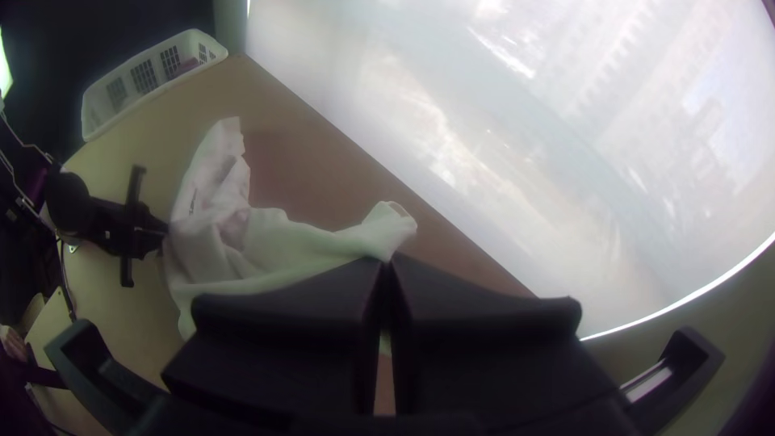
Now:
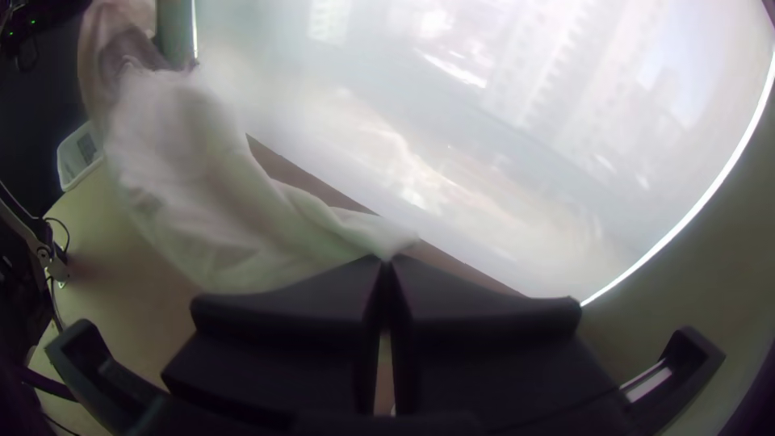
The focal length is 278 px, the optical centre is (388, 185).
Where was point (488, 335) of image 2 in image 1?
on the gripper
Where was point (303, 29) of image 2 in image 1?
out of view
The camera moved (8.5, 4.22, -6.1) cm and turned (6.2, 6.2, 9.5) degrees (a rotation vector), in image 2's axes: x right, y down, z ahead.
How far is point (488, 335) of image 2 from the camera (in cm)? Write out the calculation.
Same point in image 1: it moves with the camera, so can't triangulate
Estimated depth ≈ 3.6 cm
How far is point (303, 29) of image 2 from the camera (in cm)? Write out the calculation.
Same point in image 1: out of view, so can't triangulate
Estimated depth ≈ 65.4 cm
